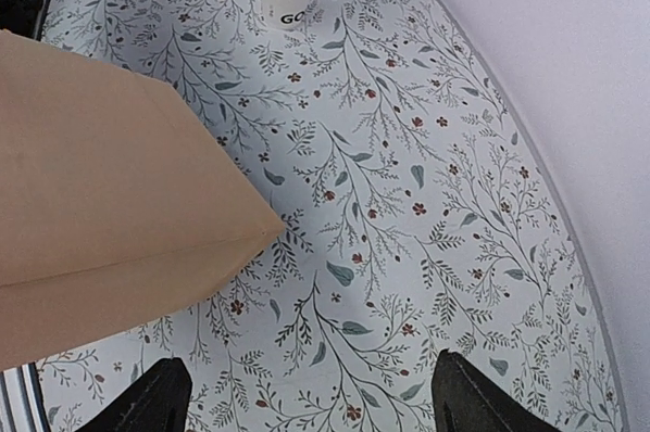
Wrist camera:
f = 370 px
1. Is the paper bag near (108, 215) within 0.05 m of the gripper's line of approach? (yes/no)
no
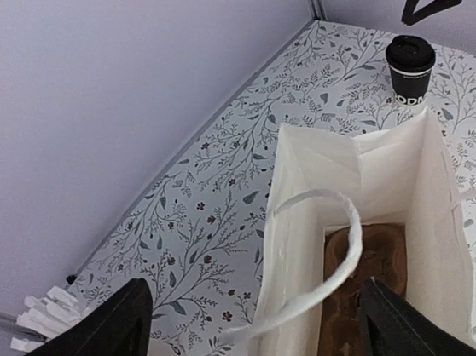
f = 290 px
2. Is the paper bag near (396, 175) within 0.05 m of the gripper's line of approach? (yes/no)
no
